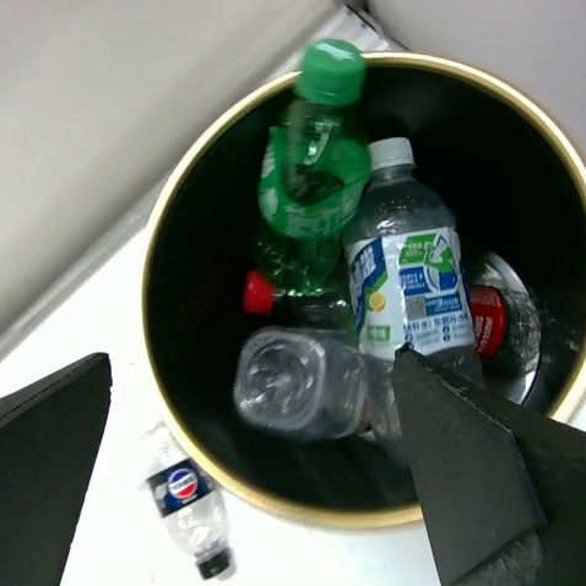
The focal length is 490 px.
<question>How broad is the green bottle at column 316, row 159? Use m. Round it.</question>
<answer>about 0.06 m</answer>
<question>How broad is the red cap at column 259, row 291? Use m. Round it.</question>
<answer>about 0.02 m</answer>
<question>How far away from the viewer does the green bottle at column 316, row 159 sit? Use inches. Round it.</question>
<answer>about 10 in</answer>
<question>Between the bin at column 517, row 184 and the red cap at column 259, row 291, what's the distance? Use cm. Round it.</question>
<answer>about 17 cm</answer>
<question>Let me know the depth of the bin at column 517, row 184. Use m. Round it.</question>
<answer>about 0.24 m</answer>
